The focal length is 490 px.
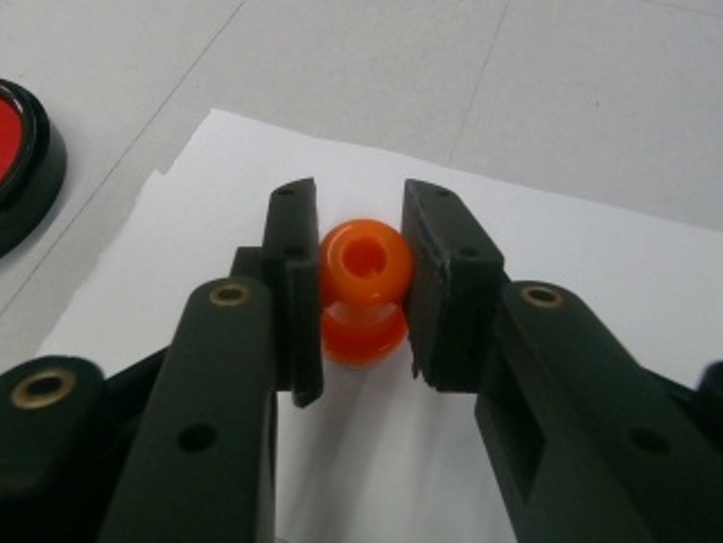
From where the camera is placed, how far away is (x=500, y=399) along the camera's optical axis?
0.265ft

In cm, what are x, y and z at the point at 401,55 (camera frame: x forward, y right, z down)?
(16.6, 1.3, -7.3)

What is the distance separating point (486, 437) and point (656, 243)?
8.3 cm

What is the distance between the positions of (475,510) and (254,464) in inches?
2.71

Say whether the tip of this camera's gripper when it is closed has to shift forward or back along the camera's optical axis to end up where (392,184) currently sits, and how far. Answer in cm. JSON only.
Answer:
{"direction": "forward", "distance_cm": 3.1}

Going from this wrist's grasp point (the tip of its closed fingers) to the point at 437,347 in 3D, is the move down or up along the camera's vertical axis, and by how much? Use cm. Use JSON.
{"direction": "down", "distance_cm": 1.7}

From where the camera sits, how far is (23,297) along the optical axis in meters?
0.118

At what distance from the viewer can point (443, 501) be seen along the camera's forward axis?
0.101 metres

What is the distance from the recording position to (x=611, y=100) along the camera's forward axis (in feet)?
0.519

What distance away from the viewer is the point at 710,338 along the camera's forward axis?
0.121m

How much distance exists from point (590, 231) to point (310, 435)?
0.293 ft

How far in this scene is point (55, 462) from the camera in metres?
0.046

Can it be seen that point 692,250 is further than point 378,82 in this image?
No

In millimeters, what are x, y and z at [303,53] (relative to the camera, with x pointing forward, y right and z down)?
(165, -20, -74)

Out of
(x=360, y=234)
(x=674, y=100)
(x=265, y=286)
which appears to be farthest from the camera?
(x=674, y=100)

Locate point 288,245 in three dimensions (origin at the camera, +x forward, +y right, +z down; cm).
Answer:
(8.0, -1.2, -0.4)

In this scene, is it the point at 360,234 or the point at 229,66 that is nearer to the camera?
the point at 360,234

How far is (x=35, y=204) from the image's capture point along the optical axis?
126 mm

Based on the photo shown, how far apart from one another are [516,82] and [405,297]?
0.321 feet

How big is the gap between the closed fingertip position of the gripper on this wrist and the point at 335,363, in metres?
0.025

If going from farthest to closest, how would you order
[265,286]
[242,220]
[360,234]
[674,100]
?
[674,100], [242,220], [360,234], [265,286]

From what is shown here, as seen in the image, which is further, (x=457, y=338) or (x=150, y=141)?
(x=150, y=141)

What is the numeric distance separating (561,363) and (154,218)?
0.109 metres

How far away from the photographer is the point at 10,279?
12.0cm

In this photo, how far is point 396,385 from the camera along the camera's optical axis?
0.364 feet

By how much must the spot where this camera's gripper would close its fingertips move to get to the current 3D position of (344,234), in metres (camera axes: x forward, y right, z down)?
(-0.008, 0.000, -0.003)

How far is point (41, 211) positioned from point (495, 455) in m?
0.128
